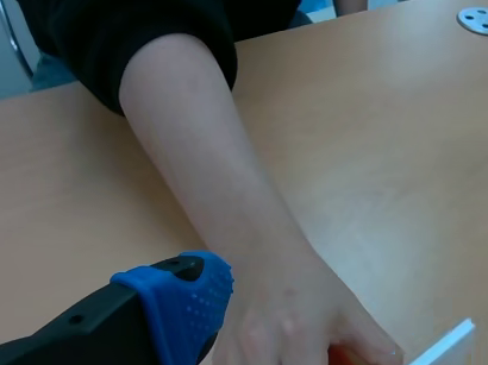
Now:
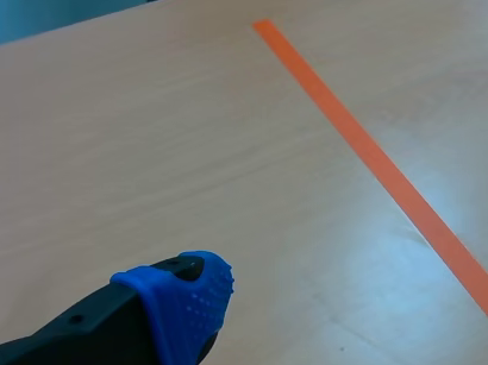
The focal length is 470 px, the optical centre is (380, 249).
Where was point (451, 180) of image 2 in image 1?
hidden
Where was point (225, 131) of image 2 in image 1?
[104, 257]
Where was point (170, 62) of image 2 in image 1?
[40, 169]
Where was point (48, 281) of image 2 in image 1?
out of view
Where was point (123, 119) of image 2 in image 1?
out of view
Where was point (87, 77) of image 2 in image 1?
out of view
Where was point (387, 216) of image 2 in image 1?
out of view
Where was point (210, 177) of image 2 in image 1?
hidden
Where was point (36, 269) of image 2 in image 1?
out of view
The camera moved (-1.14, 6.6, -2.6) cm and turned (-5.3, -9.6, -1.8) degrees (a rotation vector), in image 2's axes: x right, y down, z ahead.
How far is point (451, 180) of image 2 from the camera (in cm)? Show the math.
Same point in image 1: hidden, so can't triangulate
Depth by eye ≈ 35.8 cm
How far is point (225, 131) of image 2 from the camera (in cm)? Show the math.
Same point in image 1: (104, 257)
Lens distortion: small
Without the rotation = (104, 257) rotated by (5.3, 9.6, 1.8) degrees = (201, 208)
Disparity in y = 208 - 131 = 77 px
Pixels from centre = 208 - 249 = -41 px
Depth = (focal length * move down - pixels from centre * move ahead) / disparity = (470 * 6.6 - (-41) * (-2.6)) / 77 = (3102 - 106.6) / 77 = 2995.4 / 77 = 38.9 cm
